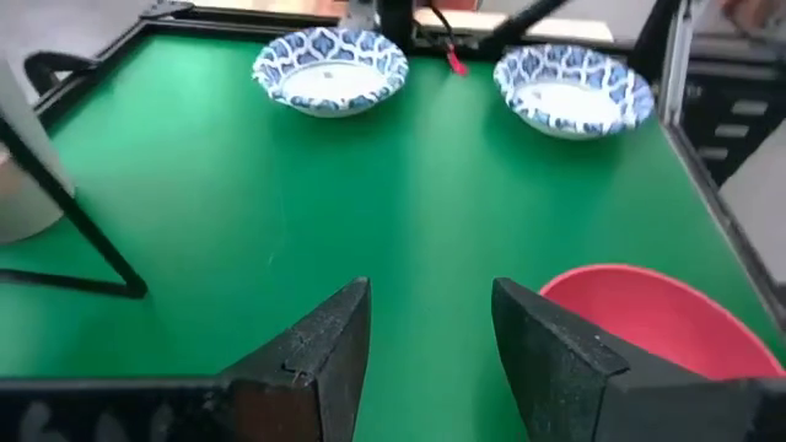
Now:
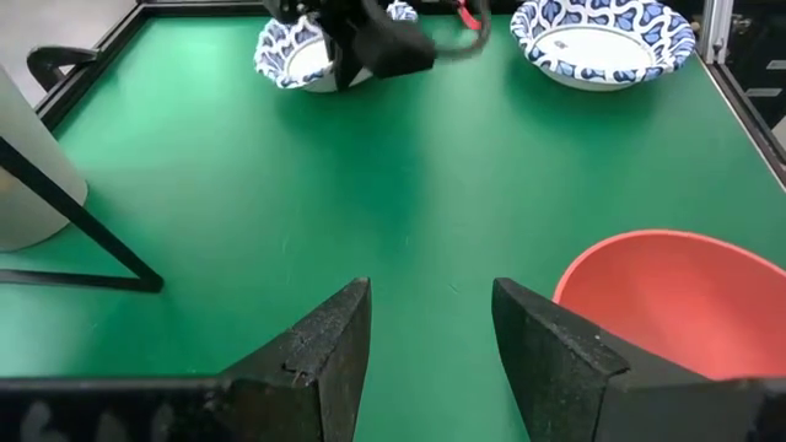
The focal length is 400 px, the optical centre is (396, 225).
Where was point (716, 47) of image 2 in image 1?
[672, 109]
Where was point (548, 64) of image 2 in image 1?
[526, 111]
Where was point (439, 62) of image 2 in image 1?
[426, 99]
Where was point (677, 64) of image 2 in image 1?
[638, 122]
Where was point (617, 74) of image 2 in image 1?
[586, 125]
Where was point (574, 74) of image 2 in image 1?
[548, 122]
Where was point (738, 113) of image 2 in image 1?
[690, 171]
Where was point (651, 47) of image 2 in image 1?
[617, 104]
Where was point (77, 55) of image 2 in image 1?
[77, 63]
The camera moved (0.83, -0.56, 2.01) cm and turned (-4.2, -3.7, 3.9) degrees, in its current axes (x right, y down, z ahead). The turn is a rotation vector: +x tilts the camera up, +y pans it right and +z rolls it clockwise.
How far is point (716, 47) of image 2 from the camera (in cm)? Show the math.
In image 1: (672, 109)
Lens distortion: small
Corrected for the turn = (672, 109) rotated by (4.2, 3.7, -3.9) degrees = (710, 49)
Disparity in x = 710 - 716 = -6 px, too small to triangulate
Estimated depth ~ 44.8 cm
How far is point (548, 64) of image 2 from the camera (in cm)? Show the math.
In image 1: (526, 111)
Lens distortion: small
Corrected for the turn = (526, 111) rotated by (4.2, 3.7, -3.9) degrees = (549, 65)
Disparity in x = 549 - 548 = 1 px, too small to triangulate
Estimated depth ~ 39.5 cm
